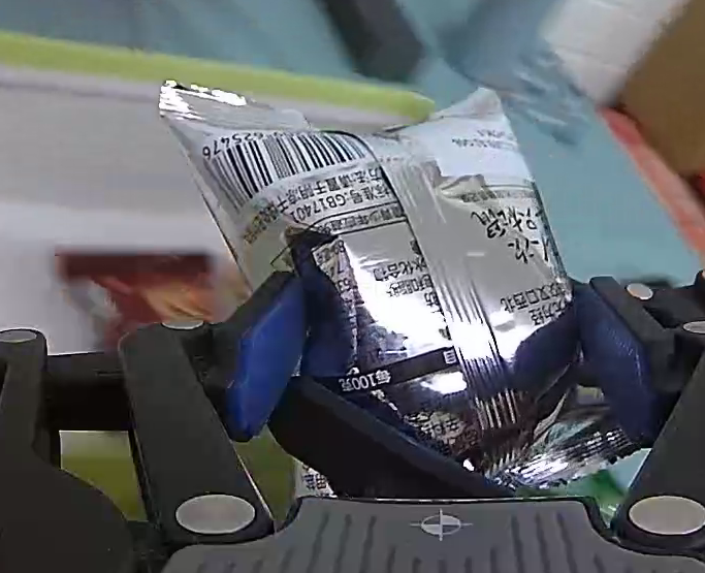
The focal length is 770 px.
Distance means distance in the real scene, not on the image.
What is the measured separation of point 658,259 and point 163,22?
388 millimetres

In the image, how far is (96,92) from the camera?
288mm

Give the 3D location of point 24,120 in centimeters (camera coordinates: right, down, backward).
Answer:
(-13.3, -6.0, -28.4)

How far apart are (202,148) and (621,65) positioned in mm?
859

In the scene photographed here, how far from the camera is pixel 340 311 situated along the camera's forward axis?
0.138 metres

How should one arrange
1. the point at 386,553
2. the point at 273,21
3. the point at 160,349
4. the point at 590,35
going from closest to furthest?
the point at 386,553 < the point at 160,349 < the point at 273,21 < the point at 590,35

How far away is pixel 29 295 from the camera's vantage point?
298 mm

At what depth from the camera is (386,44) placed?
510mm

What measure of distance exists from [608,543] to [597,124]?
64.4 cm

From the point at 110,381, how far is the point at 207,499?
0.031m

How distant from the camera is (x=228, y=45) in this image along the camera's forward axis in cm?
47.2

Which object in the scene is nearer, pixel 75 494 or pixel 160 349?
pixel 75 494

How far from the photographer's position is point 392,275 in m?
0.140

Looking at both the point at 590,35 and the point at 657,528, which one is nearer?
the point at 657,528

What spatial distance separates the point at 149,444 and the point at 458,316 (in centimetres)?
7.5

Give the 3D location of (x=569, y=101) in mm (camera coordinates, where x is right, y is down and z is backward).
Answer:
(194, -163, -655)

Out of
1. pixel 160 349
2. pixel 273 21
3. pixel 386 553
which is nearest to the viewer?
pixel 386 553

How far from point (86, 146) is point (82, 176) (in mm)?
17

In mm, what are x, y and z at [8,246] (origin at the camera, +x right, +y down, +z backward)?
(-147, -11, -306)

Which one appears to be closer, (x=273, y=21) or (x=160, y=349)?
(x=160, y=349)

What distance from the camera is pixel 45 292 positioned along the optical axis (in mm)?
303

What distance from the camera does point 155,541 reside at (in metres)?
0.067

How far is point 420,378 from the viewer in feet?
0.459
